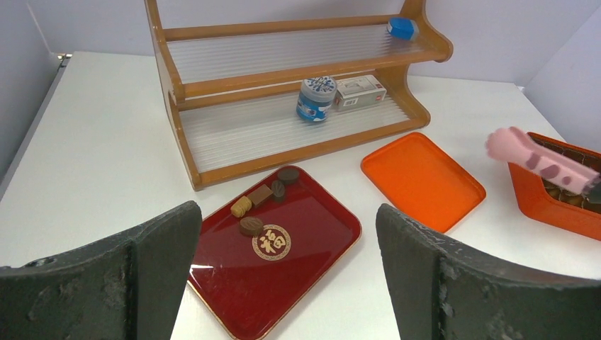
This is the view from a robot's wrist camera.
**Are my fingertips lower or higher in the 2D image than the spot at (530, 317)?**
higher

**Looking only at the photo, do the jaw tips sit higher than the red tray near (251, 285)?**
yes

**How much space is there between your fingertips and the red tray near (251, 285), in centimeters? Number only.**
29

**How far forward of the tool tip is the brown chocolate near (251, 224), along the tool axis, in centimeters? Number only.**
14

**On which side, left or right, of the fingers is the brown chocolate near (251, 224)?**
left

